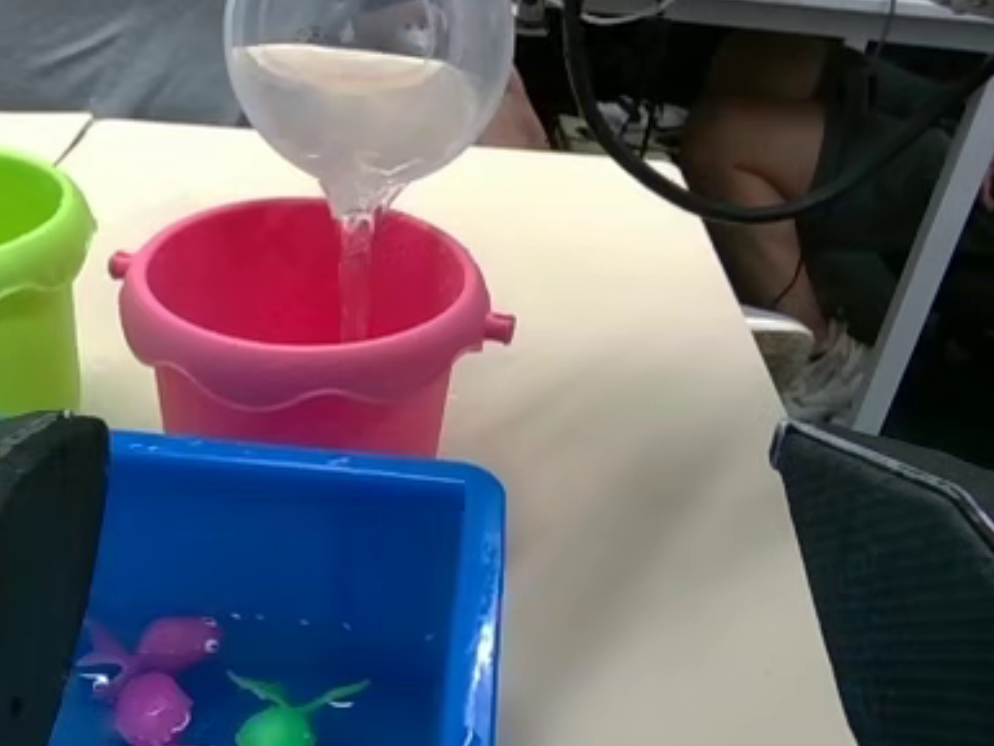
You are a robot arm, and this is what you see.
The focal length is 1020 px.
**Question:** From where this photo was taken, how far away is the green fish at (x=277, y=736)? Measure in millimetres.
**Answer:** 246

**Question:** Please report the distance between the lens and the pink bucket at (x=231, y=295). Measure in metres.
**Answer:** 0.366

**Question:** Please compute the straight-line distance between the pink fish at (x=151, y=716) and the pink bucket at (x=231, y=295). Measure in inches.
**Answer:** 6.3

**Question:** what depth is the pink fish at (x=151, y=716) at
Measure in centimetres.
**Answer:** 25.2

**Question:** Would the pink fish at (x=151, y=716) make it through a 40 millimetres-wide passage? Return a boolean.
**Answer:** true

